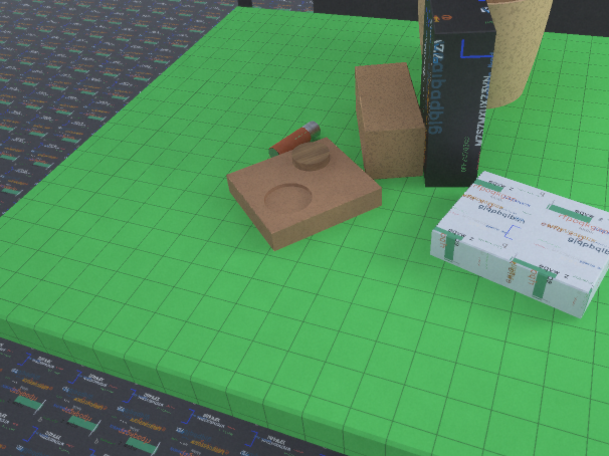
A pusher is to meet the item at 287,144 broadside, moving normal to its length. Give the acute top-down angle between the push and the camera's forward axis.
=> Approximately 47°.
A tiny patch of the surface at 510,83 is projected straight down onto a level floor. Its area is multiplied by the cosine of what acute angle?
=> Approximately 81°.
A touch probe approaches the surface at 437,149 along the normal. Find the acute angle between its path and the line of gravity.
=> Approximately 90°.
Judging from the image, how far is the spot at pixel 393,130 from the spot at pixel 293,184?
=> Approximately 0.084m.
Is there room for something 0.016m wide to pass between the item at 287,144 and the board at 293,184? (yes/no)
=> No.
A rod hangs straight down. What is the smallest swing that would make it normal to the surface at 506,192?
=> Approximately 0°.
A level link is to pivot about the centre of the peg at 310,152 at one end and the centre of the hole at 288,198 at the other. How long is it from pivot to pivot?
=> Approximately 0.049m.
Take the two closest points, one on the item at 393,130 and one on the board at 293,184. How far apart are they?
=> Approximately 0.006m.
